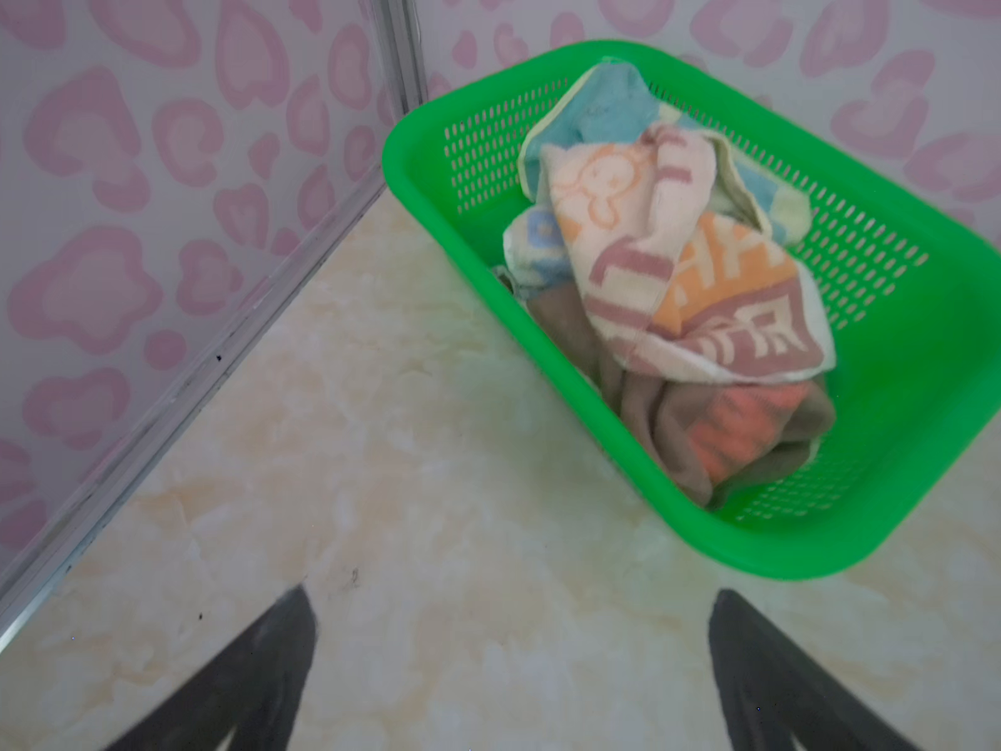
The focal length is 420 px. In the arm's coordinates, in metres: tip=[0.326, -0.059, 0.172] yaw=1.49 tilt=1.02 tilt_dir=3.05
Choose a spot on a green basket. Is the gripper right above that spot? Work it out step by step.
Green basket: pixel (933, 311)
Going straight down, the gripper lands at: (499, 640)
Error right in the picture ≈ 0.272 m
Error up in the picture ≈ 0.160 m
Picture right, in the arm's axes = (cos(yaw), sin(yaw)) = (cos(1.49), sin(1.49)) = (0.081, 0.997)
Picture up, in the arm's axes = (-sin(yaw), cos(yaw)) = (-0.997, 0.081)
Move = error right × picture right + error up × picture up = 0.272 × (0.081, 0.997) + 0.160 × (-0.997, 0.081) = (-0.137, 0.284) m
Target = tip + move = (0.326, -0.059) + (-0.137, 0.284) = (0.189, 0.225) m
Distance to move = √((-0.137)² + 0.284²) = 0.315 m
Lined up (within 0.02 m)? 0.315 ≥ 0.02, so no
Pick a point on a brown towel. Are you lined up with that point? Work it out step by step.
Brown towel: pixel (724, 436)
Going straight down, the gripper lands at: (499, 640)
Error right in the picture ≈ 0.122 m
Error up in the picture ≈ 0.085 m
Picture right, in the arm's axes = (cos(yaw), sin(yaw)) = (cos(1.49), sin(1.49)) = (0.081, 0.997)
Picture up, in the arm's axes = (-sin(yaw), cos(yaw)) = (-0.997, 0.081)
Move = error right × picture right + error up × picture up = 0.122 × (0.081, 0.997) + 0.085 × (-0.997, 0.081) = (-0.075, 0.129) m
Target = tip + move = (0.326, -0.059) + (-0.075, 0.129) = (0.251, 0.070) m
Distance to move = √((-0.075)² + 0.129²) = 0.149 m
Lined up (within 0.02 m)? 0.149 ≥ 0.02, so no
